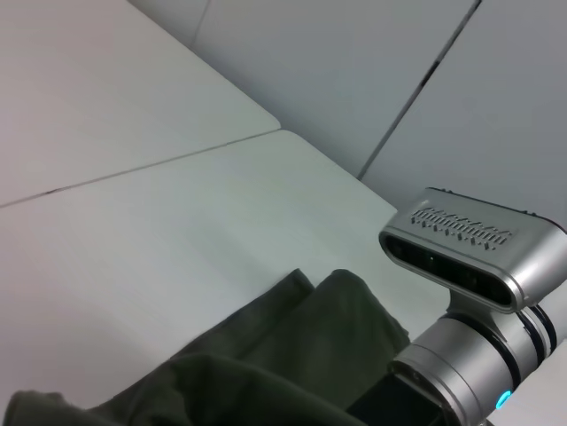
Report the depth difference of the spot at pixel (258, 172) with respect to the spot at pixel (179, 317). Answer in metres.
0.266 m.

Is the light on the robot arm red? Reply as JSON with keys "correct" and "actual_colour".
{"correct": false, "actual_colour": "blue"}

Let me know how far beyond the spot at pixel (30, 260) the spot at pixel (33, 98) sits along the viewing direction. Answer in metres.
0.179 m.

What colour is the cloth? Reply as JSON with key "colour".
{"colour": "dark green"}

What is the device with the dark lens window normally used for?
Capturing images or depth

